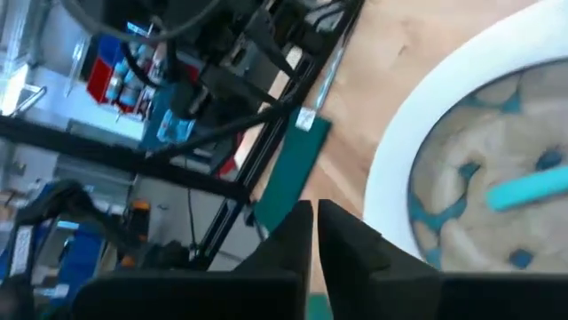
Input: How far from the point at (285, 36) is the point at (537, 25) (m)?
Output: Around 0.369 m
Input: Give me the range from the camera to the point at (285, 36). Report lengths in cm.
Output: Around 53.3 cm
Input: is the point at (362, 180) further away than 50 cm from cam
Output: No
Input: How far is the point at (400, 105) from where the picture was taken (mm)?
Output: Around 383 mm
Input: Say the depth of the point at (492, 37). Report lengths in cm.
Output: Around 30.4 cm
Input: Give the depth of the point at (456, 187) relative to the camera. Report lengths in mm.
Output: Around 281 mm
